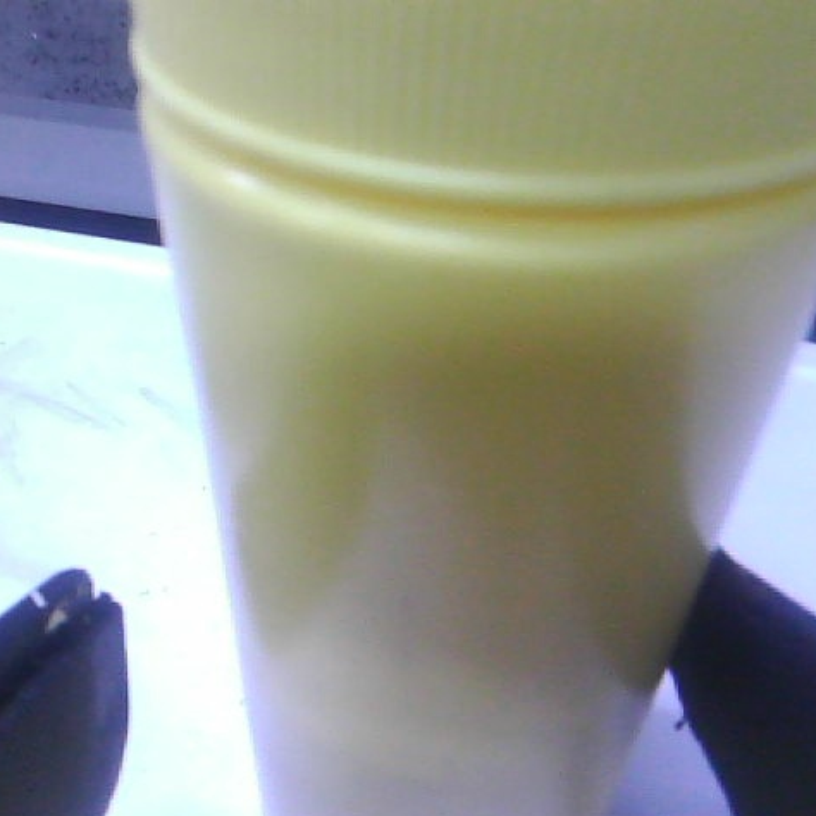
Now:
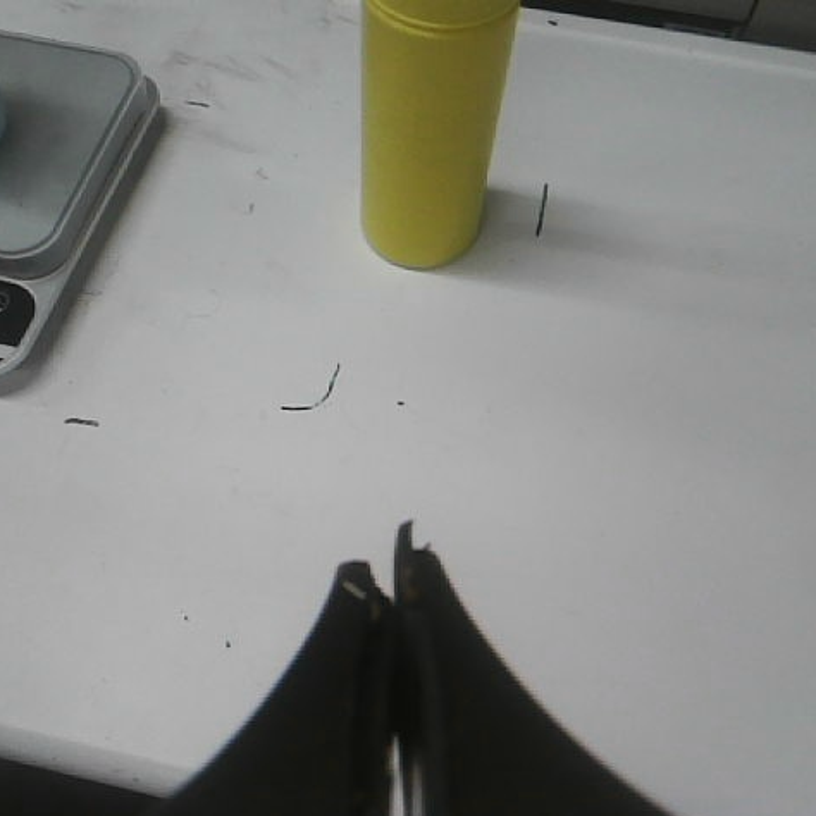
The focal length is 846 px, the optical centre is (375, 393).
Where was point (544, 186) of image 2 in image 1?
hidden
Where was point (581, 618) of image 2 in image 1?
out of view
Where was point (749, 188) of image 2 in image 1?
out of view
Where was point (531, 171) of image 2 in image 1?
hidden
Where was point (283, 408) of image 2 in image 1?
out of view
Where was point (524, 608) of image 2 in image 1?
out of view
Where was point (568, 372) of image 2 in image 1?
out of view
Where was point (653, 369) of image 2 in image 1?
out of view
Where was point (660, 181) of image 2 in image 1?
out of view
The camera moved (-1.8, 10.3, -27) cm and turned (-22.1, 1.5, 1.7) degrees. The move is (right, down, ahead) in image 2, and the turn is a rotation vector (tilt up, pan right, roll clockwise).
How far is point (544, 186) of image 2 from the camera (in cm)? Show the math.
In image 1: hidden, so can't triangulate
Estimated depth ≈ 47.5 cm
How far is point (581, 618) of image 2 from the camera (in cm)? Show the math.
In image 1: out of view, so can't triangulate
Estimated depth ≈ 35.1 cm
